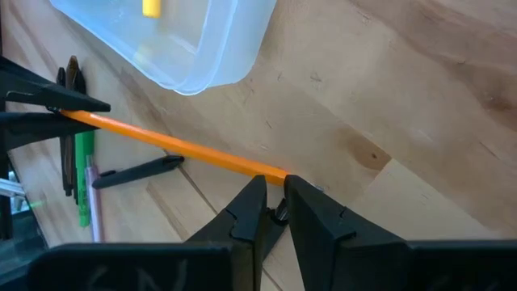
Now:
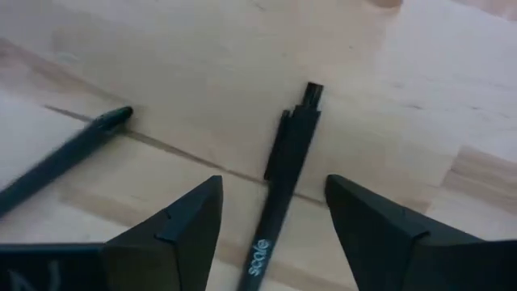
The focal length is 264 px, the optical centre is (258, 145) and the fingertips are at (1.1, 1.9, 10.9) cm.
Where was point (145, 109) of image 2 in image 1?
[190, 160]
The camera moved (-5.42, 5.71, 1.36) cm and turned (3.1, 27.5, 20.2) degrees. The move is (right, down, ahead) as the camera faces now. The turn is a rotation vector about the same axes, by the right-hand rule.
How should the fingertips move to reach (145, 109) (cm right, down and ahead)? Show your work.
Same point in image 1: (190, 160)
Lens distortion: small
Corrected for the turn = (190, 160) rotated by (-3.1, -27.5, -20.2) degrees = (40, 237)
Disparity in y = 237 - 109 = 128 px
Pixels from centre = 237 - 145 = 92 px
Depth = (focal length × move down - pixels from centre × move ahead) / disparity = (264 × 5.71 - 92 × 1.36) / 128 = (1507.44 - 125.12) / 128 = 1382.32 / 128 = 10.8 cm
Right of the camera = (x - centre x) × depth / focal length = (145 - 258) × 10.8 / 264 = -4.6 cm
Down from the camera = (y - centre y) × depth / focal length = (109 - 145) × 10.8 / 264 = -1.5 cm
From the fingertips = (right, down, depth) - fingertips = (-4.6, -1.5, 10.8) - (1.1, 1.9, 10.9) = (-5.7, -3.4, -0.1) cm
Between the fingers? no
